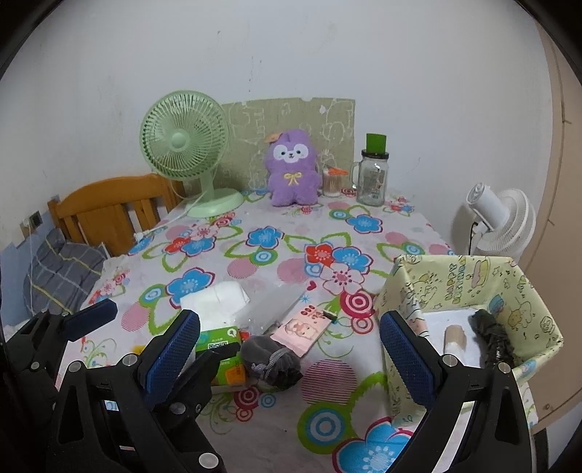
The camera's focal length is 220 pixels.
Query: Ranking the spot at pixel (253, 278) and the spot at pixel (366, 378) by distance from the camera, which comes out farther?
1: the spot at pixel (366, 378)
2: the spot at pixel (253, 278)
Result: 2
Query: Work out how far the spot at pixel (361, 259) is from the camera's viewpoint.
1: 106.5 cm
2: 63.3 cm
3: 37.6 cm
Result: 3
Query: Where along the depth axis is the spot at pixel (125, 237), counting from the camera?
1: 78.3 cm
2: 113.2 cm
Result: 1
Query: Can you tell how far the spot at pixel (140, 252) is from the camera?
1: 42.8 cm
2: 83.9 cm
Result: 1
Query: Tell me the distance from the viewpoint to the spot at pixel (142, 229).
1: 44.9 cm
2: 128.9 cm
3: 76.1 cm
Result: 3
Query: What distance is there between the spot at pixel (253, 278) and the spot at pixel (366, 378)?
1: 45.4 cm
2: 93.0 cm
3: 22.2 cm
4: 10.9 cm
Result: 3
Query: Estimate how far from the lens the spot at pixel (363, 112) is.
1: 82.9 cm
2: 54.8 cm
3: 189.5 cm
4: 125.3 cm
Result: 2
